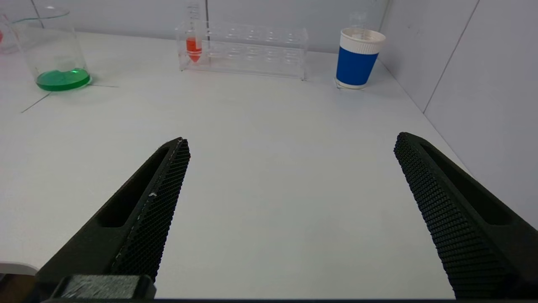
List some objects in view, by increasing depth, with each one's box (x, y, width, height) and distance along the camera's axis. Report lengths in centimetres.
1. clear glass beaker: [1, 4, 90, 87], 37.8 cm
2. blue paper cup: [336, 28, 49, 61], 45.4 cm
3. clear test tube rack: [176, 20, 132, 60], 59.8 cm
4. plastic centrifuge tube: [350, 12, 17, 27], 63.2 cm

